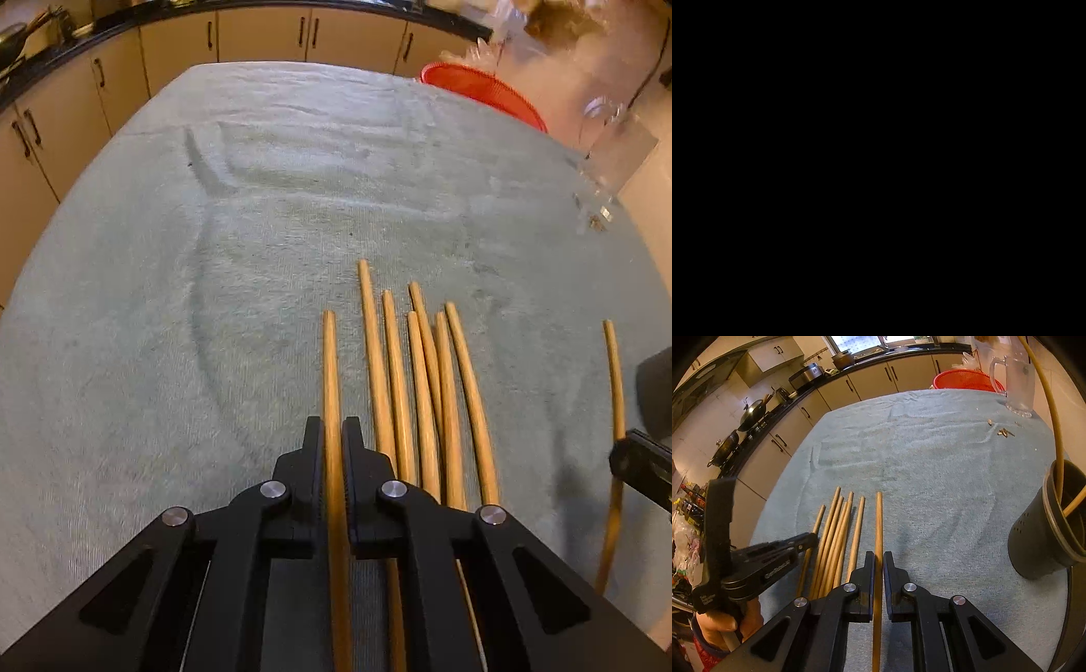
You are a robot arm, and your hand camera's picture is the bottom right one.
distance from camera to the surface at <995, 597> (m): 0.109
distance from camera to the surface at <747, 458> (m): 0.689
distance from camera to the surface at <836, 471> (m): 0.276
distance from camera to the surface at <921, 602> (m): 0.067
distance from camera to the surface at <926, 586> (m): 0.143
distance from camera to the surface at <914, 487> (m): 0.203
